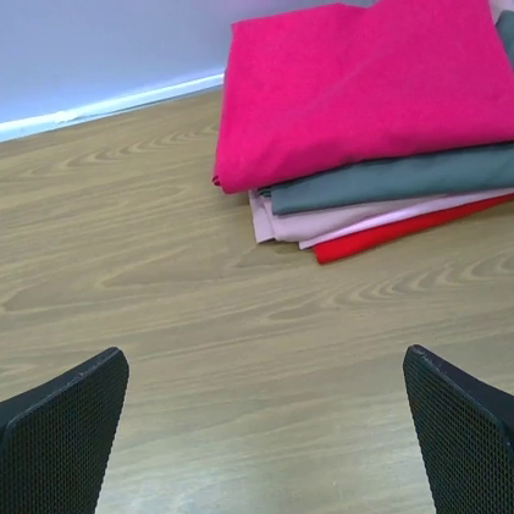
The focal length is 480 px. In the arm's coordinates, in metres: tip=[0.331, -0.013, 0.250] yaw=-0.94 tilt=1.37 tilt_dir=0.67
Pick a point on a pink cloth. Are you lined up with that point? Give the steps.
Pink cloth: at (333, 84)
Going straight down, the gripper lands at: (333, 471)
Offset right in the picture: about 0.027 m
Offset up in the picture: about 0.302 m
Picture right, in the arm's axes = (cos(yaw), sin(yaw)) = (cos(-0.94), sin(-0.94)) = (0.590, -0.808)
Picture up, in the arm's axes = (-sin(yaw), cos(yaw)) = (0.808, 0.590)
Move = offset right * picture right + offset up * picture up = 0.027 * (0.590, -0.808) + 0.302 * (0.808, 0.590) = (0.260, 0.156) m
New position = tip + move = (0.331, -0.013) + (0.260, 0.156) = (0.591, 0.143) m
Length of the move = sqrt(0.260^2 + 0.156^2) = 0.303 m
Lined up (within 0.02 m)? 0.303 >= 0.02, so no
